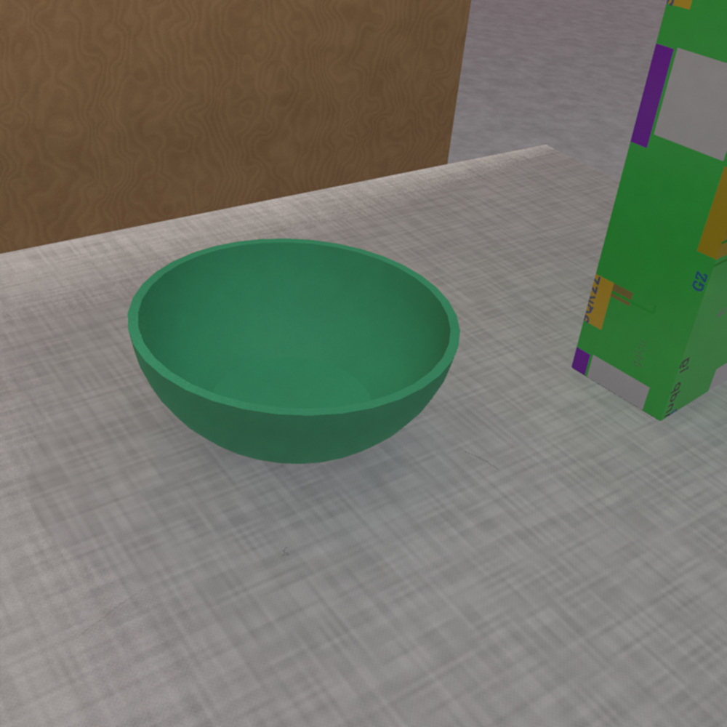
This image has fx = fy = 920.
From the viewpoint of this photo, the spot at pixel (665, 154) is 11.2 inches away.
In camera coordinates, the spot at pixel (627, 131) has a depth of 120.6 inches.
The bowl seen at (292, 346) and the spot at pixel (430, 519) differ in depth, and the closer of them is the spot at pixel (430, 519).
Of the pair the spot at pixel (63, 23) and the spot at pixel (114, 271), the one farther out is the spot at pixel (63, 23).
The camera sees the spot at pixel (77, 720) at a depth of 8.1 inches.
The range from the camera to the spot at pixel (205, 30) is 18.9 inches.
